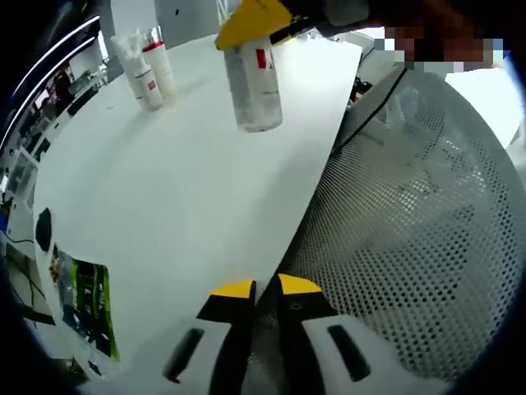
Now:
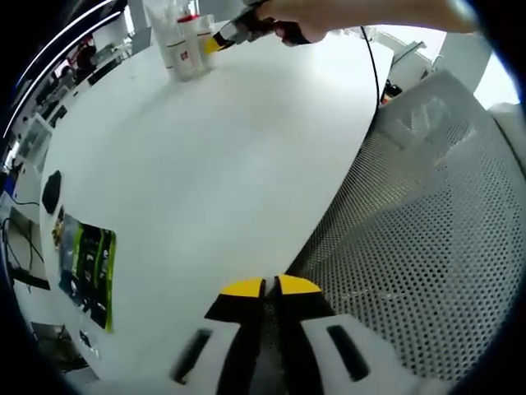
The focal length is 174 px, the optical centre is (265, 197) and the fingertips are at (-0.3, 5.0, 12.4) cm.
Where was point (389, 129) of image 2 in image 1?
[363, 127]
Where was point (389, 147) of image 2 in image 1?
[366, 144]
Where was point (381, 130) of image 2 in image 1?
[355, 128]
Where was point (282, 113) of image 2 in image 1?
[251, 126]
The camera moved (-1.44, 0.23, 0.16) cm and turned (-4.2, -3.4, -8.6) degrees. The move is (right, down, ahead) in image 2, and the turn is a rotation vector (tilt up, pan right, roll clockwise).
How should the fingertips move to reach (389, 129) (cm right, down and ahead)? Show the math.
Same point in image 1: (363, 127)
Lens distortion: too large to triangulate
Depth ~ 19.5 cm
Right of the camera ~ 18.3 cm
Down from the camera ~ -10.1 cm
Offset = (right, down, depth) - fingertips = (18.3, -10.1, 19.5) - (-0.3, 5.0, 12.4) = (18.6, -15.1, 7.1) cm
Would the fingertips close on that exact spot? no
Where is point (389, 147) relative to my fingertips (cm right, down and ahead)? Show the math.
Same point in image 1: (366, 144)
Lens distortion: too large to triangulate
Depth ~ 17.9 cm
Right of the camera ~ 16.2 cm
Down from the camera ~ -6.5 cm
Offset = (right, down, depth) - fingertips = (16.2, -6.5, 17.9) - (-0.3, 5.0, 12.4) = (16.5, -11.5, 5.5) cm
Would the fingertips close on that exact spot? no
